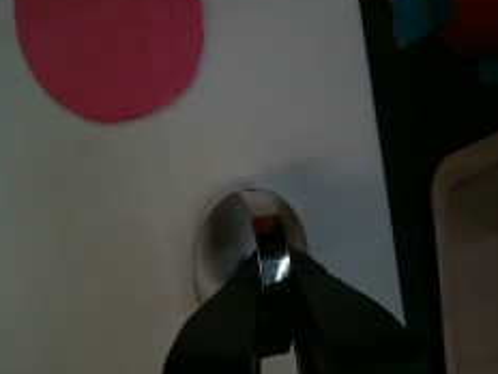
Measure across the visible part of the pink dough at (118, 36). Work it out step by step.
Actual size ~ 9.9 cm
Endpoints: (20, 36), (202, 36)
Size in pixels = 202 - 20 = 182 px
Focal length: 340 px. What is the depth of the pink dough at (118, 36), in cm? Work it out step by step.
Distance from the camera = focal length * actual size / size in pixels = 340 * 9.9 / 182 = 18.5 cm
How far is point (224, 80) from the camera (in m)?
0.194
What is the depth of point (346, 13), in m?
0.198
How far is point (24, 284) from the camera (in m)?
0.191
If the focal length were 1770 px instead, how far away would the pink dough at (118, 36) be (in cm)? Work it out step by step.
Distance from the camera = focal length * actual size / size in pixels = 1770 * 9.9 / 182 = 96.3 cm
